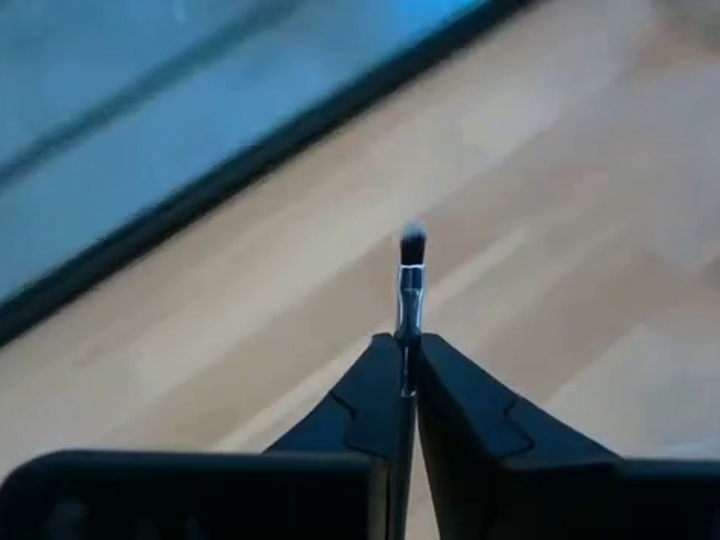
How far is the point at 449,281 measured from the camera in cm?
30.8

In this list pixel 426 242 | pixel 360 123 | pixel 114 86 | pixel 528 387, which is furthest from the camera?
pixel 114 86

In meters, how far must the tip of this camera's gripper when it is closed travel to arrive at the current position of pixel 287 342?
0.199

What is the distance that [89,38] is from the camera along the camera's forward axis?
1.720 m

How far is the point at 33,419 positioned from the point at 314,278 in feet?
0.641

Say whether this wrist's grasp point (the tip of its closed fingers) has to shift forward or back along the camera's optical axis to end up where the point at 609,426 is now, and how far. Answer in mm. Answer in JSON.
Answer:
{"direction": "forward", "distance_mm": 155}

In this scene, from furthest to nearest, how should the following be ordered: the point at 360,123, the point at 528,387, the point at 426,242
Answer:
the point at 360,123 > the point at 426,242 > the point at 528,387

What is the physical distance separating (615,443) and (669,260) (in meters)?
0.120

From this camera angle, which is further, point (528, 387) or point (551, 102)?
point (551, 102)

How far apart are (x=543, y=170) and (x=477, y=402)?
299mm

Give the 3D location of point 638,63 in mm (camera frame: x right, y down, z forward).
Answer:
(209, -156, 370)

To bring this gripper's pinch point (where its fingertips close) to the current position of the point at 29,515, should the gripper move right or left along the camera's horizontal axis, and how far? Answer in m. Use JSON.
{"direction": "left", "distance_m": 0.031}

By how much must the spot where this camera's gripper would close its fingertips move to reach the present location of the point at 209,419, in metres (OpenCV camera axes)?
(-0.097, 0.068, 0.175)

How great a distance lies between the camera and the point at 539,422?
0.218 ft

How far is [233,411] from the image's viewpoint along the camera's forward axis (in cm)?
28.5

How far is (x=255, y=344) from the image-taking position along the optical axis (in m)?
0.301

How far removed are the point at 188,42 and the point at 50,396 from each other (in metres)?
1.670

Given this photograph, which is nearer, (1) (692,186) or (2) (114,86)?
(1) (692,186)

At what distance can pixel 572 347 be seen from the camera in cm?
28.4

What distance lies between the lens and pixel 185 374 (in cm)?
29.7

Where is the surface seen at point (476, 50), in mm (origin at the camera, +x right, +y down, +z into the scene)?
(92, -175, 389)

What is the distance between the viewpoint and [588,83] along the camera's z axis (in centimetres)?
36.6

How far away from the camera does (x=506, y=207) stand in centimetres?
32.7

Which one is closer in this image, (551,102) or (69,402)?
(69,402)

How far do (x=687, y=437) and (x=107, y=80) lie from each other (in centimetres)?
185.2

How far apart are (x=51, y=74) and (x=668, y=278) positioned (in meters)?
1.978

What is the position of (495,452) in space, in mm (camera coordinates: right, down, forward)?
(16, 22, 59)
